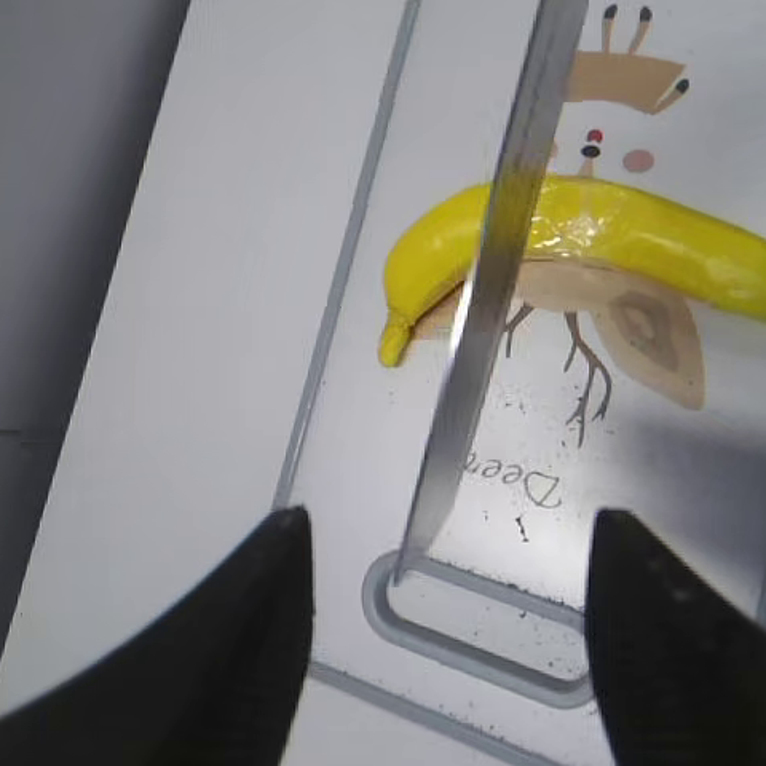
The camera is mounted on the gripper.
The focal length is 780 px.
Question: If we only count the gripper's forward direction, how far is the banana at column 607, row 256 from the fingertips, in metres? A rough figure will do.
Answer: around 0.20 m

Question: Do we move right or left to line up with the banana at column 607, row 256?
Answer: right

